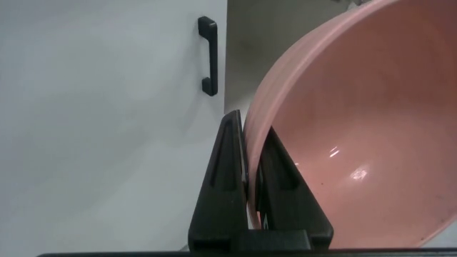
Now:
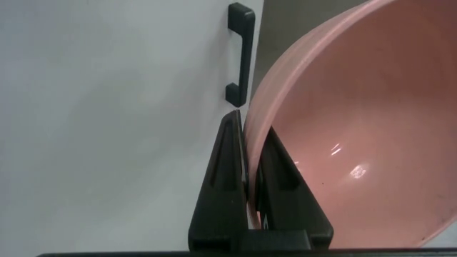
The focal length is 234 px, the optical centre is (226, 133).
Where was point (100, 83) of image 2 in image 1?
[104, 74]
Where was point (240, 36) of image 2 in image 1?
[207, 41]
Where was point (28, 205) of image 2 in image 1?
[51, 164]
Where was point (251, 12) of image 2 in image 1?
[214, 23]
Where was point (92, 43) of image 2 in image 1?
[99, 47]
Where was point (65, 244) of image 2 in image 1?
[75, 203]
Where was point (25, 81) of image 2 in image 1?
[56, 71]
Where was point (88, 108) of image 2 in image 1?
[95, 92]
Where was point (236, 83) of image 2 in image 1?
[209, 77]
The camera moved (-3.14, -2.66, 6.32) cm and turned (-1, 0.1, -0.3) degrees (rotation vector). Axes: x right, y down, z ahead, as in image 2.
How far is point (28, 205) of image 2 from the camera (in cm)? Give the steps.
In image 1: (51, 164)
Lens distortion: small
With the camera's turn undone = (51, 164) rotated by (1, -0.1, 0.3) degrees = (51, 159)
Shift in y = 159 − 205 = -46 px
Pixels from centre = 159 − 133 = 26 px
Depth = (focal length × move down − pixels from centre × move ahead) / shift = (234 × (-2.66) − 26 × 6.32) / (-46) = (-622.44 − 164.32) / (-46) = -786.76 / (-46) = 17.1 cm
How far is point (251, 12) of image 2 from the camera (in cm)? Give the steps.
In image 1: (214, 23)
Lens distortion: small
With the camera's turn undone = (214, 23) rotated by (1, -0.1, 0.3) degrees = (214, 18)
Shift in x = 214 − 251 = -37 px
Pixels from centre = 214 − 226 = -12 px
Depth = (focal length × move right − pixels from centre × move ahead) / shift = (234 × (-3.14) − (-12) × 6.32) / (-37) = (-734.76 − (-75.84)) / (-37) = -658.92 / (-37) = 17.8 cm
